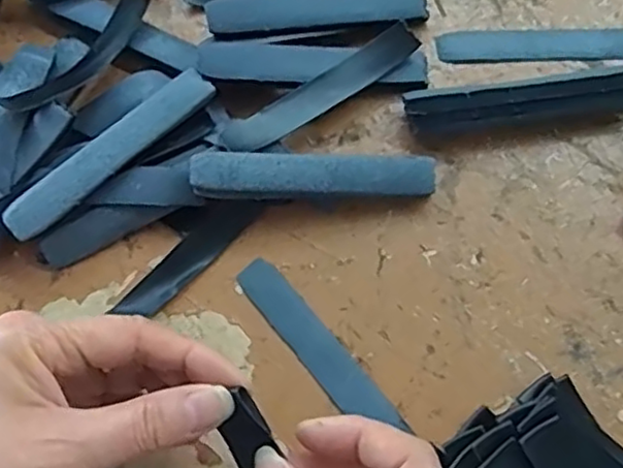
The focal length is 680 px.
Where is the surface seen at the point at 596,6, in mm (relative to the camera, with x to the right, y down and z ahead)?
(158, -126, 375)

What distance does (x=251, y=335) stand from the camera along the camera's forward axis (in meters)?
0.320

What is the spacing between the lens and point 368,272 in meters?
0.329

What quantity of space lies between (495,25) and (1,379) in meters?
0.301

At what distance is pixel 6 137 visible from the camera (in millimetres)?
334

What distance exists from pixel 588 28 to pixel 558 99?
0.062m

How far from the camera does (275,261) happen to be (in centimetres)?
33.2

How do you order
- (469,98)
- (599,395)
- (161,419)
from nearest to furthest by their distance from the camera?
1. (161,419)
2. (599,395)
3. (469,98)

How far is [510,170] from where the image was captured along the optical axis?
1.131ft

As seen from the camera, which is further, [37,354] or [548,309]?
[548,309]

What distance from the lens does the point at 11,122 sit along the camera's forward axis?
337mm

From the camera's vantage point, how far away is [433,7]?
378 mm

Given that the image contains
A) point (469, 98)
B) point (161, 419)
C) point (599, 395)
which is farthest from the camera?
point (469, 98)

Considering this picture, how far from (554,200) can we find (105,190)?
221 mm

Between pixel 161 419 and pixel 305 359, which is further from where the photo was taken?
pixel 305 359

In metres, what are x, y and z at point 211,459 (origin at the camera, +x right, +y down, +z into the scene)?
(-0.044, 0.101, 0.302)

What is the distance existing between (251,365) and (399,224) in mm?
100

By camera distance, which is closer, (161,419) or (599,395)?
(161,419)

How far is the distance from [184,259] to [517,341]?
163 millimetres

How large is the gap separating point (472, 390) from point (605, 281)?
84 mm

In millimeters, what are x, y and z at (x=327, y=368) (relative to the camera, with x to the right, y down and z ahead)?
(7, 62, 314)

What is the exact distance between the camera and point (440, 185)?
1.125 feet

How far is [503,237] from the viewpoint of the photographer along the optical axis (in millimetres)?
332
